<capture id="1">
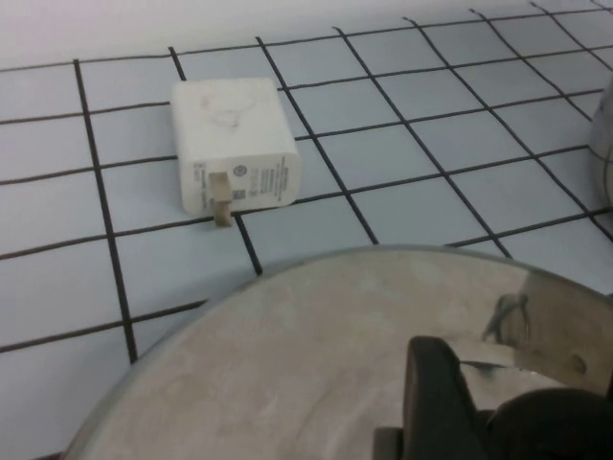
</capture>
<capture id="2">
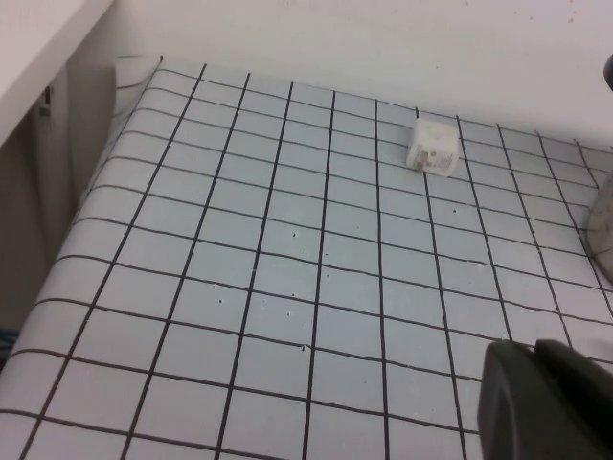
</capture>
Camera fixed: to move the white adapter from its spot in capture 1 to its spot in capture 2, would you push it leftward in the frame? No.
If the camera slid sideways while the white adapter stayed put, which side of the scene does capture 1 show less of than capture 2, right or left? Left.
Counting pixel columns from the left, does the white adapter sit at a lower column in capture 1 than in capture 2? Yes.
